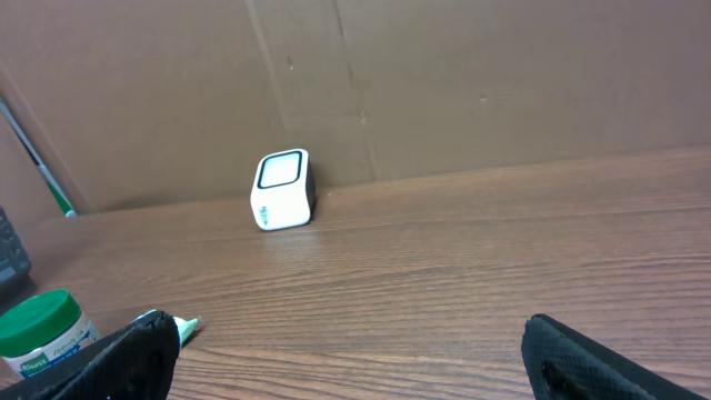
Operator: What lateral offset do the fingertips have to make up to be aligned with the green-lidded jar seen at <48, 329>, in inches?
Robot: 11.1 left
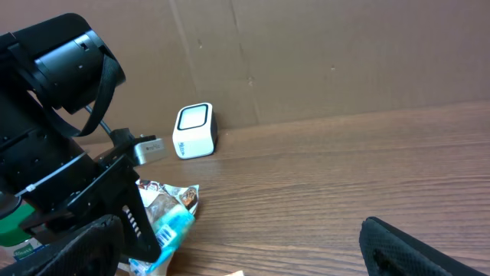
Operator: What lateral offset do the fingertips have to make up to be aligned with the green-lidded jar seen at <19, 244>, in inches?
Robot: 11.5 left
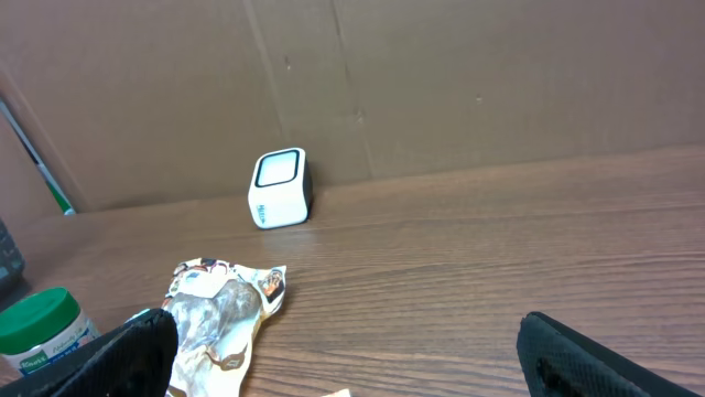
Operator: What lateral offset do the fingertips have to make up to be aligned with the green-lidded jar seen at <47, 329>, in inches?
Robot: 11.1 left
